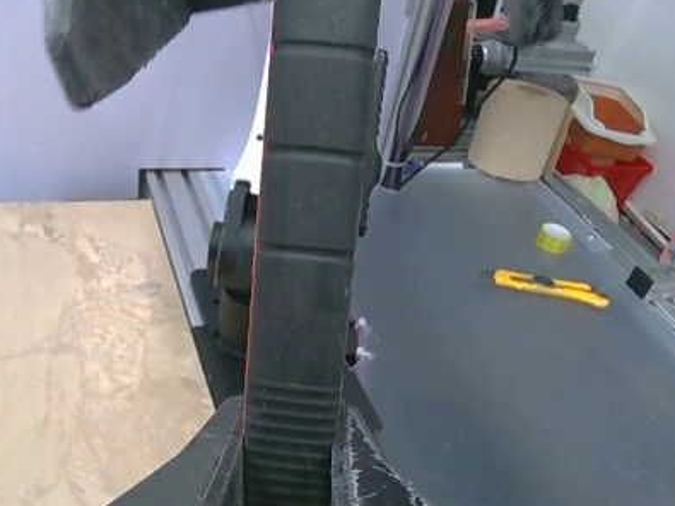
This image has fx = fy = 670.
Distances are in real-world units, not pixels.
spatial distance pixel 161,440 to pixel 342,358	40.8 cm.
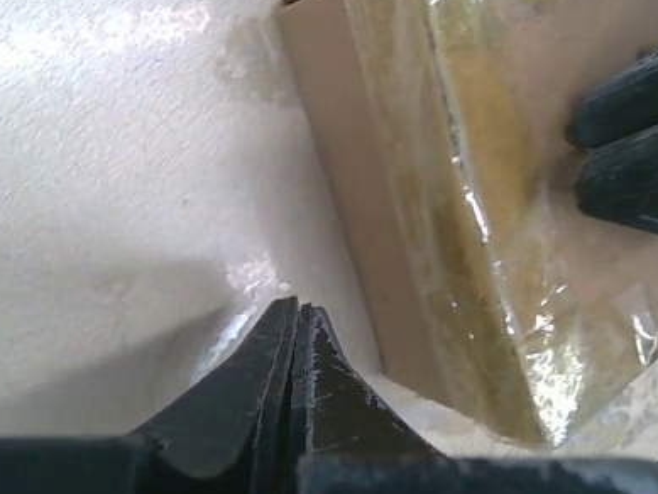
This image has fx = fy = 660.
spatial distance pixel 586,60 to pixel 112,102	10.9 cm.
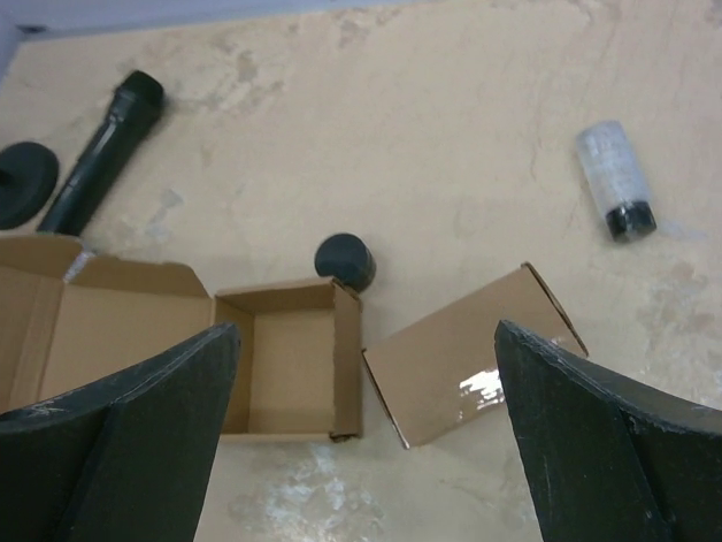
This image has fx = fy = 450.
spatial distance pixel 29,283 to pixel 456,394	30.9 cm.
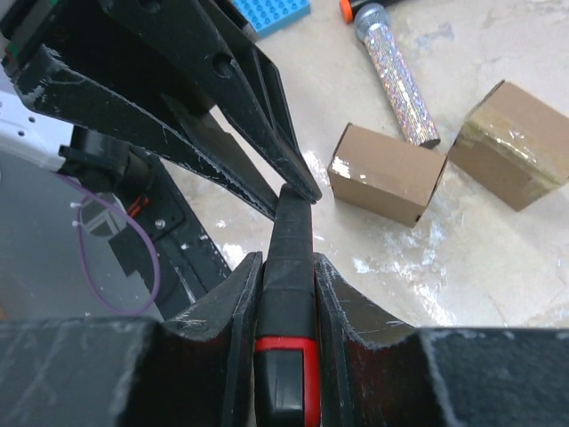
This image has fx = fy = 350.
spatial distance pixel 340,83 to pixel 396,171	22.1 cm.
